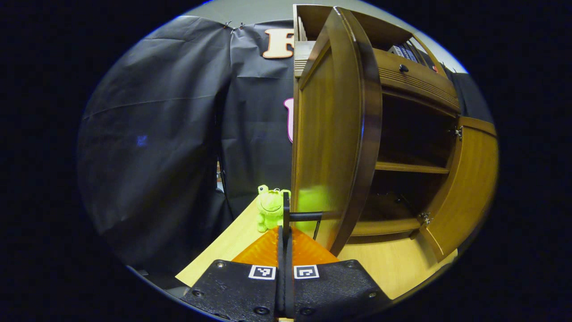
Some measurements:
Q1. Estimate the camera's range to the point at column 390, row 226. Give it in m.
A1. 0.364

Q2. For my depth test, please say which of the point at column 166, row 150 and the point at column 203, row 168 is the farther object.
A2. point at column 203, row 168

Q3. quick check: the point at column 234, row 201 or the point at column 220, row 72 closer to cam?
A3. point at column 220, row 72

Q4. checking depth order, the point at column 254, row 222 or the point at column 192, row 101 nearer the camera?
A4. point at column 192, row 101

